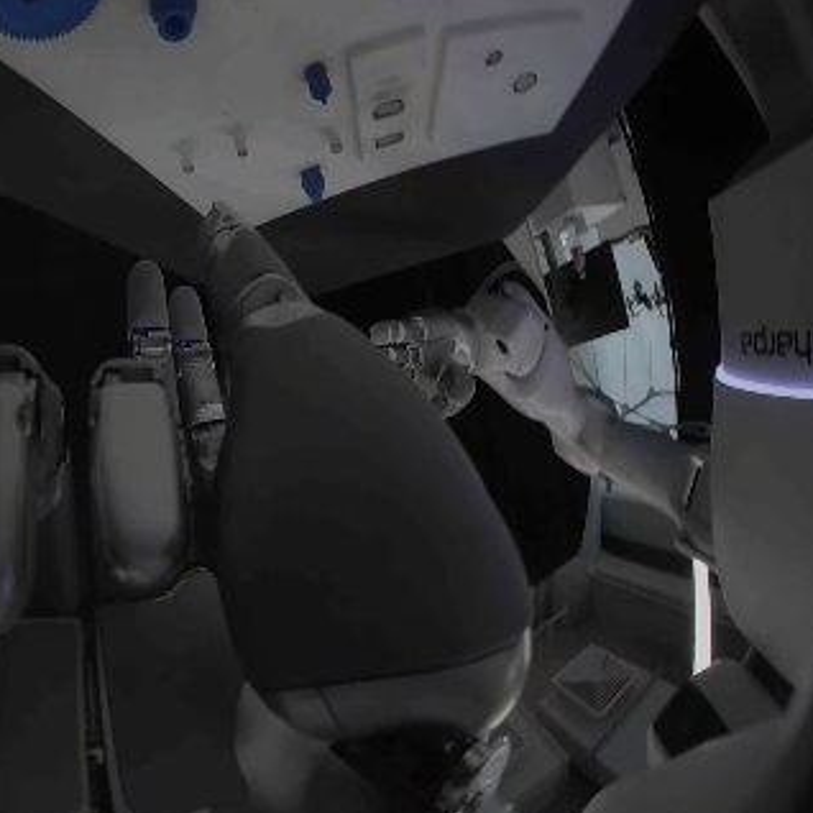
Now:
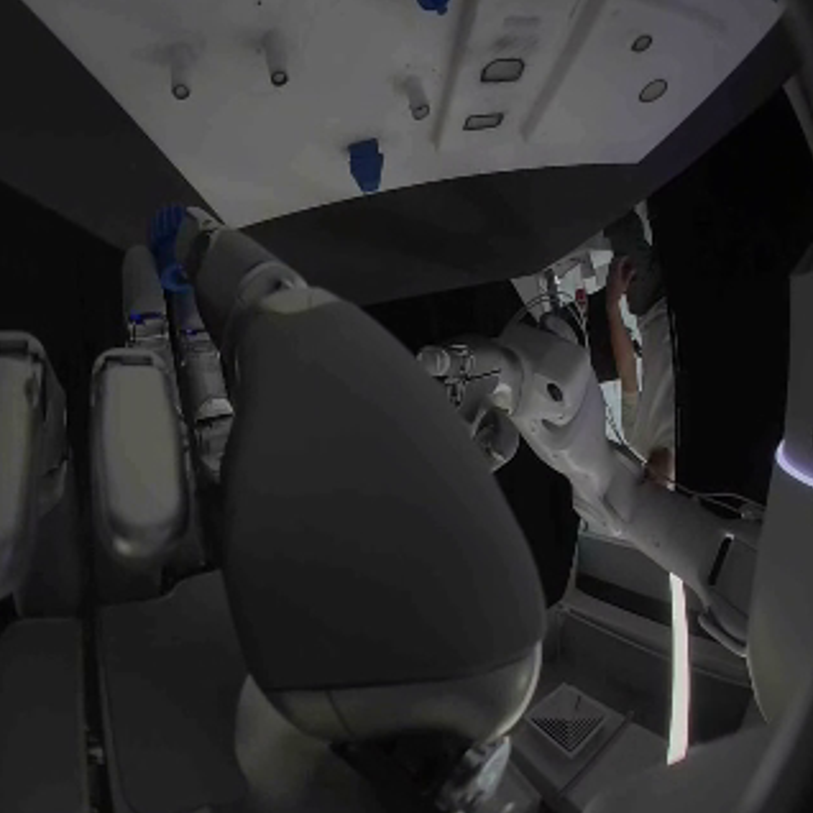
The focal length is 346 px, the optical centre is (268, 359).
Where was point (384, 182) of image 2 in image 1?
[328, 192]
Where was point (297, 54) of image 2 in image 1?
[253, 132]
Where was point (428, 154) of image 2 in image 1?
[357, 167]
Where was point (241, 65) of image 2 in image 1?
[220, 144]
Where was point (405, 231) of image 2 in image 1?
[365, 219]
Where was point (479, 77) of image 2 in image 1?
[373, 117]
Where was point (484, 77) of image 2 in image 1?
[376, 116]
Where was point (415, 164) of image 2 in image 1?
[349, 175]
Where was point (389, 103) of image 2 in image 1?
[319, 143]
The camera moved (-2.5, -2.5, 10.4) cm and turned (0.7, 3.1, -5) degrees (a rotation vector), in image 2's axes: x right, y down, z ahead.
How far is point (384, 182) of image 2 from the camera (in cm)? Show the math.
In image 1: (328, 192)
Lens distortion: too large to triangulate
Estimated depth ≈ 23.7 cm
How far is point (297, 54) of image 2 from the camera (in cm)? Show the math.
In image 1: (253, 132)
Lens distortion: too large to triangulate
Estimated depth ≈ 12.8 cm
